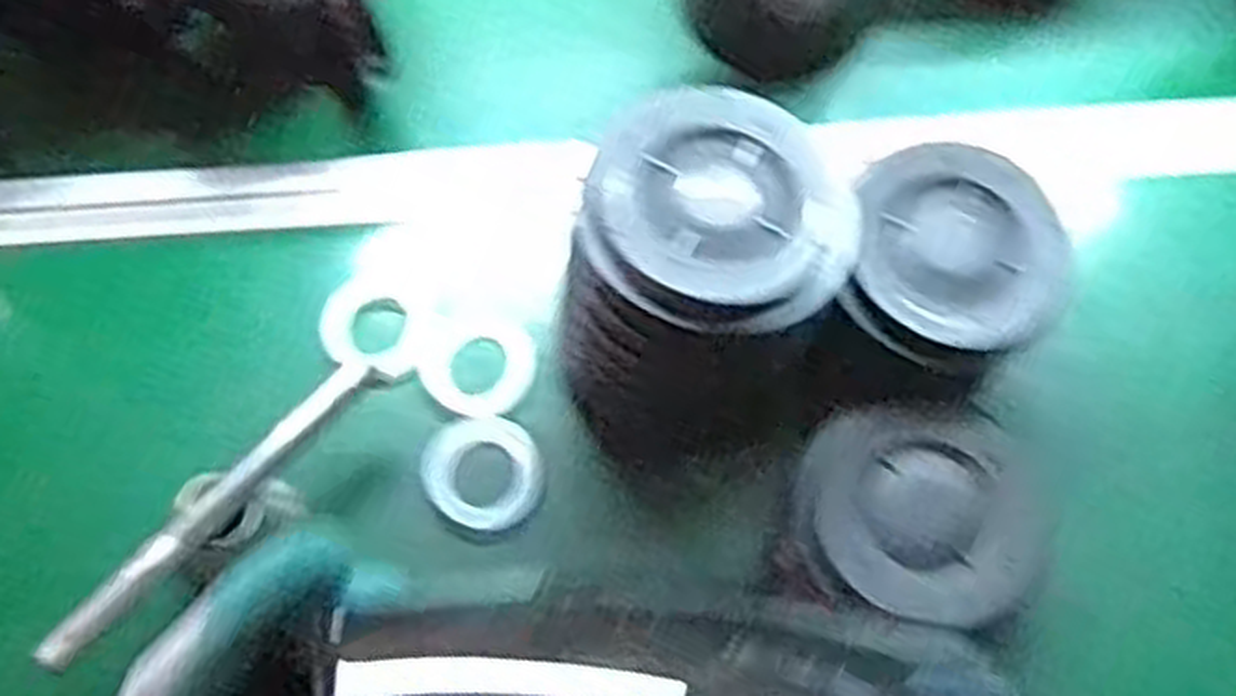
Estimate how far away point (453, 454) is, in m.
0.622
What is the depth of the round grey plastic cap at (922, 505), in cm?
56.4
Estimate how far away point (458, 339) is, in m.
0.645
